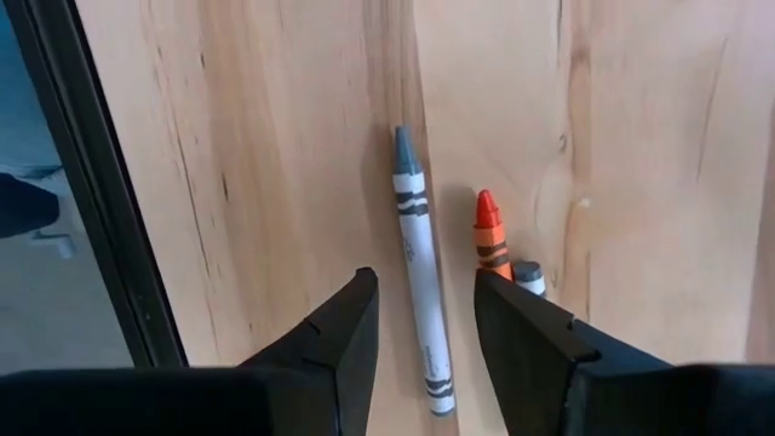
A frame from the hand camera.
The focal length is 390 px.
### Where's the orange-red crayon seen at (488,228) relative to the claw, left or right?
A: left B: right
B: right

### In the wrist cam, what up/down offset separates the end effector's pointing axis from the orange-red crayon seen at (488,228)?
0.015 m up

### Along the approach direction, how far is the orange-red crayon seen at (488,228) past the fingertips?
0.005 m

